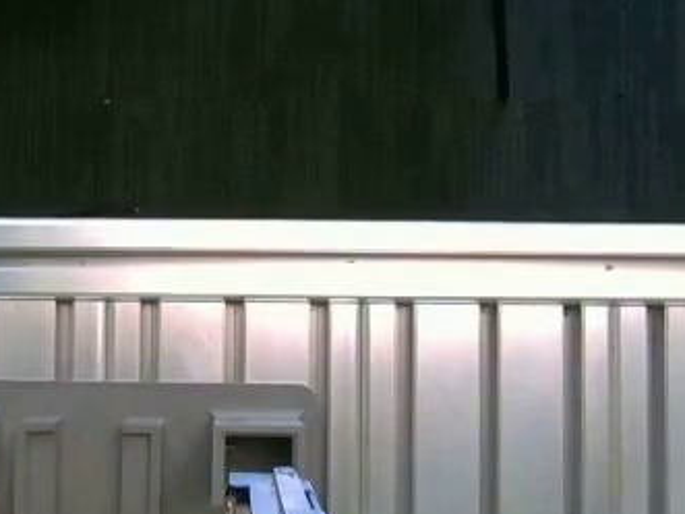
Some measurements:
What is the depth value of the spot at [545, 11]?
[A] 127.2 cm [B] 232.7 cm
A
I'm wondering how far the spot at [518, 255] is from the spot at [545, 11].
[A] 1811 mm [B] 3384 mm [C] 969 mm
C
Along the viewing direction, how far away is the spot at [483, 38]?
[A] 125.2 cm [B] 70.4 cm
A
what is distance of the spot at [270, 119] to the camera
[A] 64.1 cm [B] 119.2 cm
B
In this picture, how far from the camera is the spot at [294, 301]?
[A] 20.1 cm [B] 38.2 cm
B
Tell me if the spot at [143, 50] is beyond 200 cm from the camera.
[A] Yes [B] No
B
